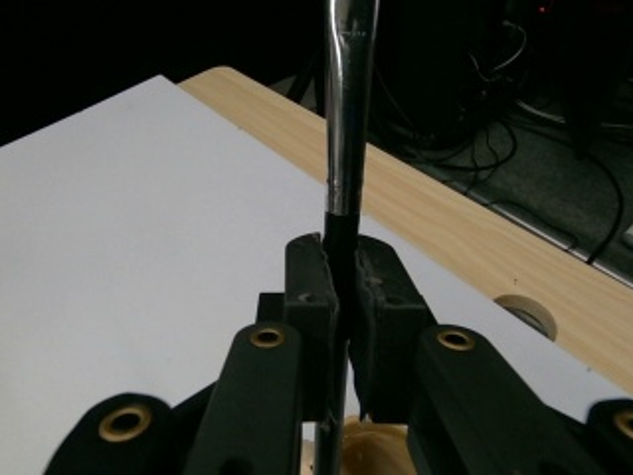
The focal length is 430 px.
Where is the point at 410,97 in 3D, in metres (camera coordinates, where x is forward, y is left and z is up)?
(1.408, -0.302, 0.451)

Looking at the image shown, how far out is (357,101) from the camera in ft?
0.261

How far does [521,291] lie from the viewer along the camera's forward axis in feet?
1.151

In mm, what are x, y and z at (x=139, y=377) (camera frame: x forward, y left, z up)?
(298, 126, -99)

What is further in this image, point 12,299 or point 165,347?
point 12,299

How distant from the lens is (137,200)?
425 mm

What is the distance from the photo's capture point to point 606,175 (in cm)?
137.8

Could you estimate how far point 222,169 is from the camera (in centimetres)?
44.6

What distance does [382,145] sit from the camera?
1537 mm

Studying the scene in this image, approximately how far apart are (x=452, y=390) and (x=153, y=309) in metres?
0.316

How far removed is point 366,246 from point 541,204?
4.572 feet

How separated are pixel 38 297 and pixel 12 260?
2.51 inches

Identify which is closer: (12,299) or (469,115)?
(12,299)

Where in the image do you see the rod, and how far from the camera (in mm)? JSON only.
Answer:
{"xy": [345, 127], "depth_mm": 82}

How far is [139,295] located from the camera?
0.345 m

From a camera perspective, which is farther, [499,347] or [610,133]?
[610,133]

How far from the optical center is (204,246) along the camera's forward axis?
376 mm

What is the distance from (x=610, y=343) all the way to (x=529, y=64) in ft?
4.767
